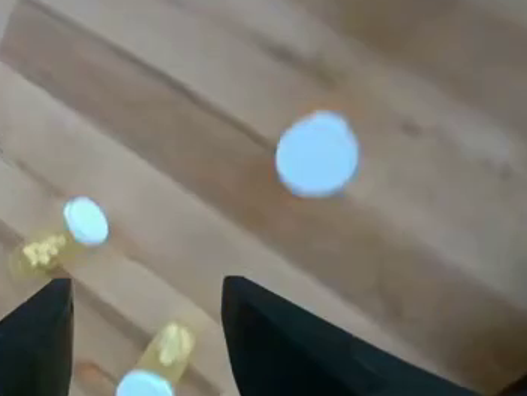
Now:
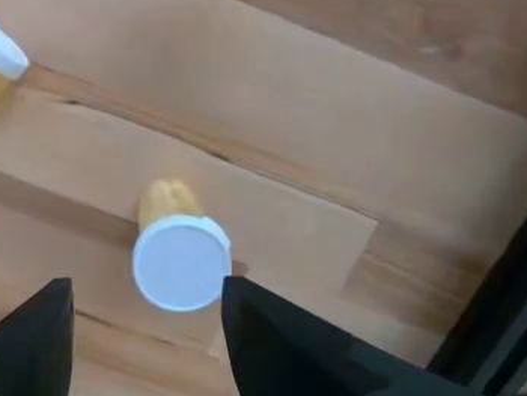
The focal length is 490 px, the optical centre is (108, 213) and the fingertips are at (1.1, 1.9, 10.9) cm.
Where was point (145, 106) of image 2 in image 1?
[174, 275]
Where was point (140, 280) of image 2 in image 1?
out of view
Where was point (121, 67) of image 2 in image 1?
[164, 248]
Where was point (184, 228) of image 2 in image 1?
[148, 384]
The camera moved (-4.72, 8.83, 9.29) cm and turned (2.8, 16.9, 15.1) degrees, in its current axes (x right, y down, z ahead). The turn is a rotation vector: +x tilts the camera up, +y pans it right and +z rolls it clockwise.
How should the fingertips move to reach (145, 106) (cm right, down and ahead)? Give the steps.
In image 1: (174, 275)
Lens distortion: small
With the camera's turn undone = (174, 275) rotated by (-2.8, -16.9, -15.1) degrees = (47, 299)
Parallax in y = 299 - 106 = 193 px
Pixels from centre = 299 - 213 = 86 px
Depth = (focal length * move down - pixels from centre * move ahead) / parallax = (490 * 8.83 - 86 * 9.29) / 193 = (4326.7 - 798.94) / 193 = 3527.76 / 193 = 18.3 cm
Right of the camera = (x - centre x) * depth / focal length = (145 - 108) * 18.3 / 490 = 1.4 cm
Down from the camera = (y - centre y) * depth / focal length = (106 - 213) * 18.3 / 490 = -4.0 cm
From the fingertips = (right, down, depth) - fingertips = (1.4, -4.0, 18.3) - (1.1, 1.9, 10.9) = (0.3, -5.9, 7.4) cm
Between the fingers? no
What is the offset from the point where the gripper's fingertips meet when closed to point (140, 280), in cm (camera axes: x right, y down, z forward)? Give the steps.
In image 1: out of view, so can't triangulate
Depth ≈ 13.7 cm
Right of the camera = (x - centre x) * depth / focal length = (140 - 108) * 13.7 / 490 = 0.9 cm
Down from the camera = (y - centre y) * depth / focal length = (280 - 213) * 13.7 / 490 = 1.9 cm
From the fingertips = (right, down, depth) - fingertips = (0.9, 1.9, 13.7) - (1.1, 1.9, 10.9) = (-0.2, 0.0, 2.8) cm
Between the fingers? no
